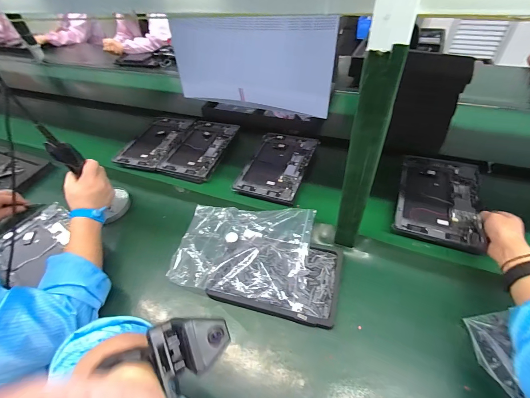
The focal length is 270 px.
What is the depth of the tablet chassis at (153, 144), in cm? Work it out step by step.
Edge pixels: (112, 161), (194, 120)
Real span ~ 30.2 cm
Span in pixels = sqrt((194 - 112)**2 + (161 - 120)**2) = 92 px
Depth = focal length * real span / span in pixels = 270 * 30.2 / 92 = 88.6 cm
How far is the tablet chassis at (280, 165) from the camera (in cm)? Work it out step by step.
Edge pixels: (288, 135), (261, 199)
Real span ~ 19.4 cm
Span in pixels = sqrt((288 - 261)**2 + (199 - 135)**2) = 69 px
Depth = focal length * real span / span in pixels = 270 * 19.4 / 69 = 75.9 cm
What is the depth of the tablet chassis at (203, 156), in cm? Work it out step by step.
Edge pixels: (156, 170), (239, 126)
Real span ~ 29.4 cm
Span in pixels = sqrt((239 - 156)**2 + (170 - 126)**2) = 94 px
Depth = focal length * real span / span in pixels = 270 * 29.4 / 94 = 84.4 cm
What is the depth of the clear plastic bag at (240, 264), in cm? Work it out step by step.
Edge pixels: (166, 272), (307, 272)
Real span ~ 29.9 cm
Span in pixels = 307 - 166 = 141 px
Depth = focal length * real span / span in pixels = 270 * 29.9 / 141 = 57.3 cm
